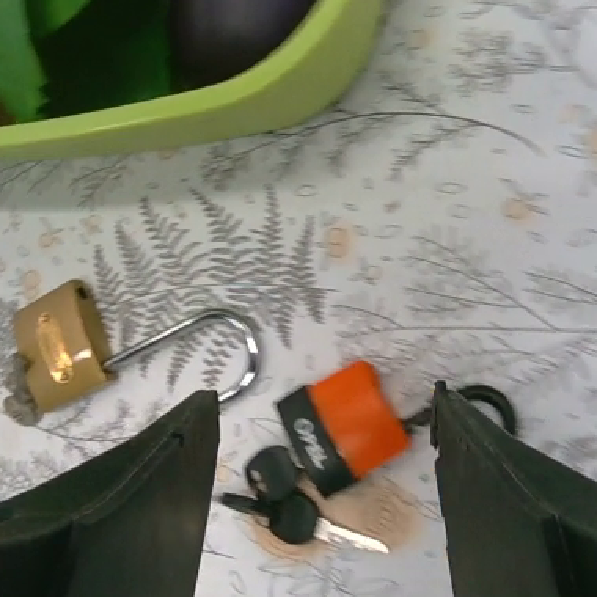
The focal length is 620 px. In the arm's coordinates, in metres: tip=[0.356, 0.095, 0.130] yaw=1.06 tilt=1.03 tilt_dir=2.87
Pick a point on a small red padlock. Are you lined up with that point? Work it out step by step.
Small red padlock: pixel (354, 420)
Spot straight below the gripper: (429, 401)
Error right in the image ~ -0.026 m
Error up in the image ~ -0.007 m
Image right, in the arm's axes = (cos(yaw), sin(yaw)) = (cos(1.06), sin(1.06)) = (0.489, 0.872)
Image up, in the arm's axes = (-sin(yaw), cos(yaw)) = (-0.872, 0.489)
Move = error right * image right + error up * image up = -0.026 * (0.489, 0.872) + (-0.007) * (-0.872, 0.489) = (-0.007, -0.026) m
Target = tip + move = (0.356, 0.095) + (-0.007, -0.026) = (0.349, 0.069) m
Distance to move = sqrt((-0.007)**2 + (-0.026)**2) = 0.027 m
Lined up (within 0.02 m)? 0.027 >= 0.02, so no
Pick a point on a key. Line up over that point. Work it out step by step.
Key: pixel (300, 514)
Spot straight below the gripper: (429, 401)
Error right in the image ~ -0.055 m
Error up in the image ~ -0.049 m
Image right, in the arm's axes = (cos(yaw), sin(yaw)) = (cos(1.06), sin(1.06)) = (0.489, 0.872)
Image up, in the arm's axes = (-sin(yaw), cos(yaw)) = (-0.872, 0.489)
Move = error right * image right + error up * image up = -0.055 * (0.489, 0.872) + (-0.049) * (-0.872, 0.489) = (0.016, -0.072) m
Target = tip + move = (0.356, 0.095) + (0.016, -0.072) = (0.372, 0.023) m
Distance to move = sqrt(0.016**2 + (-0.072)**2) = 0.074 m
Lined up already (within 0.02 m)? 0.074 >= 0.02, so no
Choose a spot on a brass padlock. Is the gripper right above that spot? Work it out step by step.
Brass padlock: pixel (65, 346)
Spot straight below the gripper: (429, 401)
Error right in the image ~ -0.179 m
Error up in the image ~ 0.026 m
Image right, in the arm's axes = (cos(yaw), sin(yaw)) = (cos(1.06), sin(1.06)) = (0.489, 0.872)
Image up, in the arm's axes = (-sin(yaw), cos(yaw)) = (-0.872, 0.489)
Move = error right * image right + error up * image up = -0.179 * (0.489, 0.872) + 0.026 * (-0.872, 0.489) = (-0.110, -0.143) m
Target = tip + move = (0.356, 0.095) + (-0.110, -0.143) = (0.246, -0.048) m
Distance to move = sqrt((-0.110)**2 + (-0.143)**2) = 0.180 m
Lined up (within 0.02 m)? 0.180 >= 0.02, so no
